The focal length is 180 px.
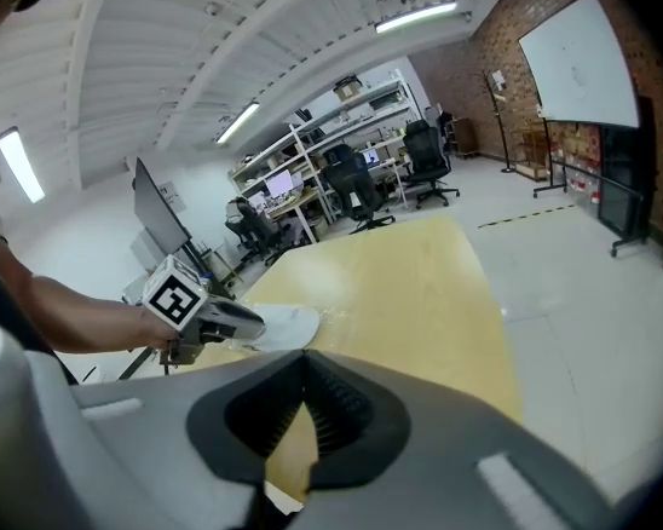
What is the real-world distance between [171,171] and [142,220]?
1.677 m

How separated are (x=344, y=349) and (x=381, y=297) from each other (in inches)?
4.48

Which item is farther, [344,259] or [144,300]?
[344,259]

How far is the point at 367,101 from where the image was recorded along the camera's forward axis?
2429 millimetres

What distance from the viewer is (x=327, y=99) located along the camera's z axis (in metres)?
4.435

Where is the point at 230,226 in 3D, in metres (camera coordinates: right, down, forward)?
(-1.869, -0.711, 3.049)

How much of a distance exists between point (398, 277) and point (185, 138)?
428.6 centimetres

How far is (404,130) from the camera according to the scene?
230.8 centimetres

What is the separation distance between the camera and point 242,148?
3.636m

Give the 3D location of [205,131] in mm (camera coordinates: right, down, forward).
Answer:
(-2453, -2683, 2615)

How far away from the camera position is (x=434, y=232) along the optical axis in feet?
1.347

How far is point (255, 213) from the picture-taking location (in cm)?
232.5

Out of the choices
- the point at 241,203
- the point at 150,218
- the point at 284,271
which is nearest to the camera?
the point at 284,271

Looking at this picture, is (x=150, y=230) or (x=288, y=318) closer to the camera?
(x=288, y=318)

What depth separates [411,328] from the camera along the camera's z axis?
9.40 inches

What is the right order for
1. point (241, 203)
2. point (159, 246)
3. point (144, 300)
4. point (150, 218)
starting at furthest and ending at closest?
1. point (241, 203)
2. point (159, 246)
3. point (150, 218)
4. point (144, 300)

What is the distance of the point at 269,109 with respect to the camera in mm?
2865

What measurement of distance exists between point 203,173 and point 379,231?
397.5 centimetres

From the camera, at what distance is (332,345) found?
268 mm

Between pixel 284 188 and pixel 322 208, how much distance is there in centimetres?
95.8

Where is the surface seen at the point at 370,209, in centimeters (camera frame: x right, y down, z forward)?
(42.4, -58.2, 189.6)

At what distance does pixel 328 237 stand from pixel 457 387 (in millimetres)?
2782
